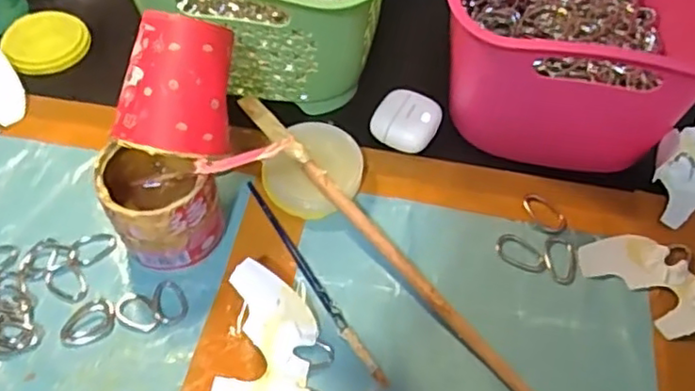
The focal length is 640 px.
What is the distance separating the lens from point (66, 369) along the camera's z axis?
38.4 centimetres

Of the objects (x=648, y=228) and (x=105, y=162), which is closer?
(x=105, y=162)

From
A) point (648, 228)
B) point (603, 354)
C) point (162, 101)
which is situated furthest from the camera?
point (648, 228)

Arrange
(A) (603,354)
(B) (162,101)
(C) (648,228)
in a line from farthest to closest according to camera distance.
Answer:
(C) (648,228) → (A) (603,354) → (B) (162,101)

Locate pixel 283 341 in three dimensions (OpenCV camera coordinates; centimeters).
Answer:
(-3.7, 8.7, 38.5)

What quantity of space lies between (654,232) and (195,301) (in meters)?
0.315

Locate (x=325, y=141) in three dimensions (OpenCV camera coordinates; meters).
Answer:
(-0.015, -0.037, 0.443)

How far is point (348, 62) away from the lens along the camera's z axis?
46.3 cm

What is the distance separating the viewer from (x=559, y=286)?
1.366 feet

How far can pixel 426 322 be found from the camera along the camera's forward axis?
403 millimetres

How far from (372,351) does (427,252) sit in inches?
3.05

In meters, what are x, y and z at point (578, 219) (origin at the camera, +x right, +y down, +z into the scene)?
(0.164, 0.017, 0.444)

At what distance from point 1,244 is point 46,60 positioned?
0.155 meters

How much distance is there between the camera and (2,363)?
386mm

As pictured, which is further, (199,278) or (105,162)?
(199,278)

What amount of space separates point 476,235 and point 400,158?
8.0 cm

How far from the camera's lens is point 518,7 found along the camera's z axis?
1.644 feet

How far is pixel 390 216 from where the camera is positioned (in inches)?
17.44

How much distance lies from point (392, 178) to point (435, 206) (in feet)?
0.125

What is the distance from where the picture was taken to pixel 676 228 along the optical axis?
44.2cm

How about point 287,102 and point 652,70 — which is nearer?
point 652,70

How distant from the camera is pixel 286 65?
442mm

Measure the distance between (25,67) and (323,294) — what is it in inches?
11.49
